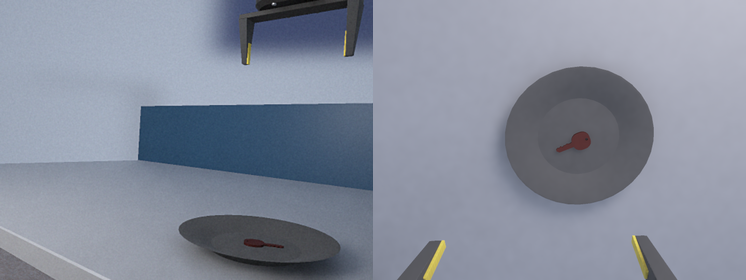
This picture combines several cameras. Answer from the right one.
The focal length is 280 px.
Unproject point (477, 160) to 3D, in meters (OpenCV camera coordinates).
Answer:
(-0.119, 0.030, 0.398)

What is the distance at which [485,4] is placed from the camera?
321 millimetres

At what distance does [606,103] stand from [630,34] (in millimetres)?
89

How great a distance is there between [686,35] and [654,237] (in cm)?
31.7

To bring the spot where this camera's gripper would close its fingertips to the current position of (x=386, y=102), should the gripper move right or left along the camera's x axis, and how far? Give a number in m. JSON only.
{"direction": "left", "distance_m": 0.214}

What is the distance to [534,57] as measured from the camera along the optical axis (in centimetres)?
34.5

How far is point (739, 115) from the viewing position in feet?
1.262

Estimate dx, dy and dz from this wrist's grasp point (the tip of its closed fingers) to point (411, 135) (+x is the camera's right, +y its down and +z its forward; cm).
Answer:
(-19.1, -6.6, 21.8)

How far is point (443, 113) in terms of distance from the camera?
1.214 ft

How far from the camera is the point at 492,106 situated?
1.207 feet

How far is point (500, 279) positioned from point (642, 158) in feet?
1.089

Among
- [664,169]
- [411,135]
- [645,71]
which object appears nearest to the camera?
[645,71]

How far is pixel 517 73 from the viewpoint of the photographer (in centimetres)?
35.2

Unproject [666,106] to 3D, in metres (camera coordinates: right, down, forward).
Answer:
(0.145, -0.046, 0.376)

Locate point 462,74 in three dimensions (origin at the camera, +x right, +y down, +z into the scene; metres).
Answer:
(-0.123, -0.084, 0.351)

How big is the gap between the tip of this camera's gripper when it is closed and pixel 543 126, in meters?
0.229

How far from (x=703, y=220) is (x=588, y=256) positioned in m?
0.201

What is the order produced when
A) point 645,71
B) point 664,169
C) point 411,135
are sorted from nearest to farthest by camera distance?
point 645,71 < point 411,135 < point 664,169

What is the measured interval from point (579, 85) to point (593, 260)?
1.011 ft

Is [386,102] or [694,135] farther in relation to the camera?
[694,135]

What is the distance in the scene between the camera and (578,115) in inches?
14.68

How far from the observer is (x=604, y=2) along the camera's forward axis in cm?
32.4

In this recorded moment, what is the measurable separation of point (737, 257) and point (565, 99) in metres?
0.422

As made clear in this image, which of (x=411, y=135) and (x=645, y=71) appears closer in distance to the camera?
(x=645, y=71)

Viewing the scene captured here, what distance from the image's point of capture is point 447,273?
18.95 inches

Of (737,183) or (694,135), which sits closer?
(694,135)
